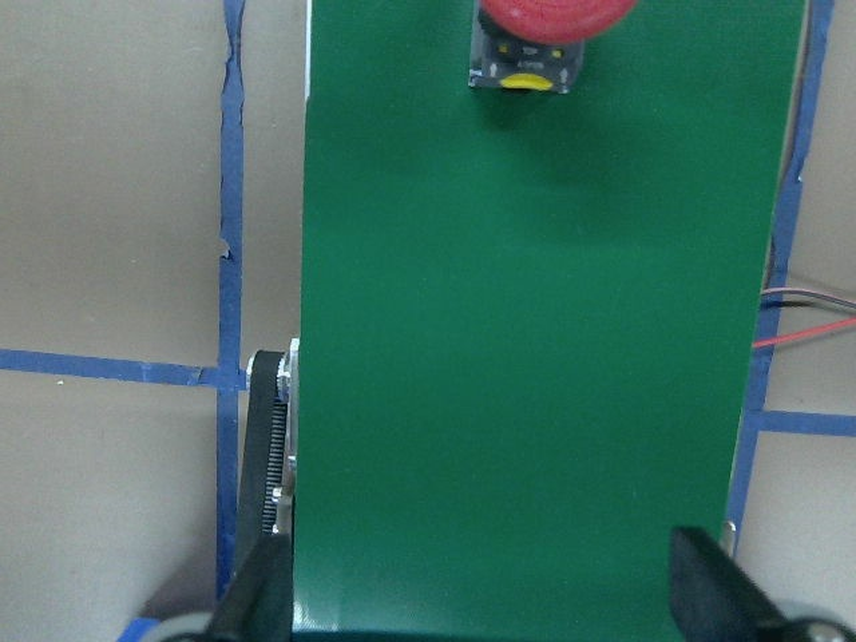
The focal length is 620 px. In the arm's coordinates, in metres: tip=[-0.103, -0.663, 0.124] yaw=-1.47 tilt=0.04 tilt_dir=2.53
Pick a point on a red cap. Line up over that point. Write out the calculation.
Red cap: at (539, 20)
Going straight down, the gripper lands at: (470, 464)
Gap right in the image ~ 0.016 m
Gap up in the image ~ 0.127 m
Image right, in the arm's axes = (cos(yaw), sin(yaw)) = (cos(-1.47), sin(-1.47)) = (0.101, -0.995)
Image up, in the arm's axes = (-sin(yaw), cos(yaw)) = (0.995, 0.101)
Move = gap right * image right + gap up * image up = 0.016 * (0.101, -0.995) + 0.127 * (0.995, 0.101) = (0.128, -0.003) m
New position = tip + move = (-0.103, -0.663) + (0.128, -0.003) = (0.025, -0.666) m
Length of the move = sqrt(0.128**2 + (-0.003)**2) = 0.128 m
Lined up to begin with (within 0.02 m)? 0.128 >= 0.02, so no
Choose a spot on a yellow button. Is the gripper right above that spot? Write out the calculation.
Yellow button: at (518, 80)
Going straight down, the gripper lands at: (470, 464)
Gap right in the image ~ 0.015 m
Gap up in the image ~ 0.123 m
Image right, in the arm's axes = (cos(yaw), sin(yaw)) = (cos(-1.47), sin(-1.47)) = (0.101, -0.995)
Image up, in the arm's axes = (-sin(yaw), cos(yaw)) = (0.995, 0.101)
Move = gap right * image right + gap up * image up = 0.015 * (0.101, -0.995) + 0.123 * (0.995, 0.101) = (0.124, -0.003) m
New position = tip + move = (-0.103, -0.663) + (0.124, -0.003) = (0.021, -0.666) m
Length of the move = sqrt(0.124**2 + (-0.003)**2) = 0.124 m
Lined up (within 0.02 m)? 0.124 >= 0.02, so no
